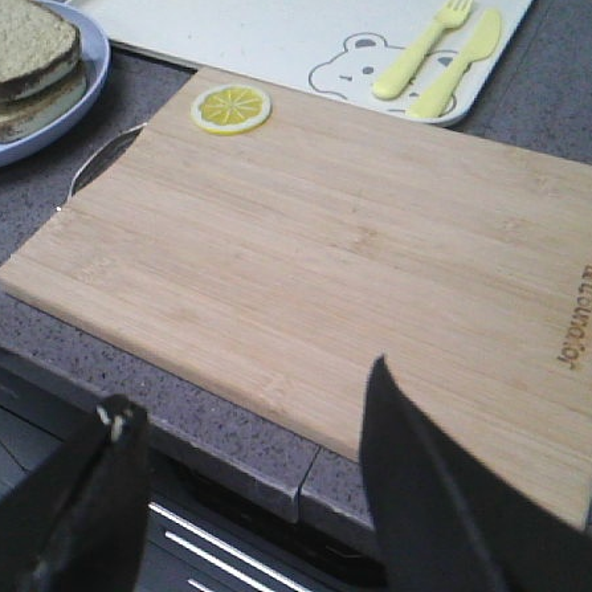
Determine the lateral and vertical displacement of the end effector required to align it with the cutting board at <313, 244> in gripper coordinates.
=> Right by 40 mm, down by 56 mm.
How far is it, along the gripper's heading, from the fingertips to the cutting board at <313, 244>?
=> 266 mm.
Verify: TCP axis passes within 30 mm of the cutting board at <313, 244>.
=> No.
